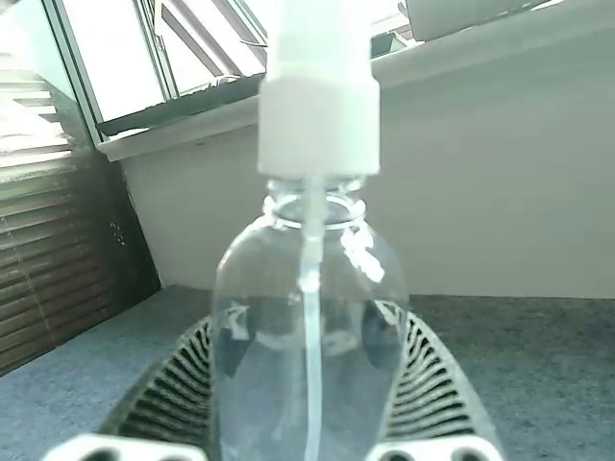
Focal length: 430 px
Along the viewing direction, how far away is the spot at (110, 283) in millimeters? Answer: 726 mm
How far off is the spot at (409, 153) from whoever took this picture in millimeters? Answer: 466 mm
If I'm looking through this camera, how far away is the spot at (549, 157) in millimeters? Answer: 399 mm
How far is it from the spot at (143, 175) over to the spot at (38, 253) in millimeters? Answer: 191 mm
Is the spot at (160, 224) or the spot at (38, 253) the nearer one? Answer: the spot at (38, 253)
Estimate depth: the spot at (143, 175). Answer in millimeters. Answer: 716 mm
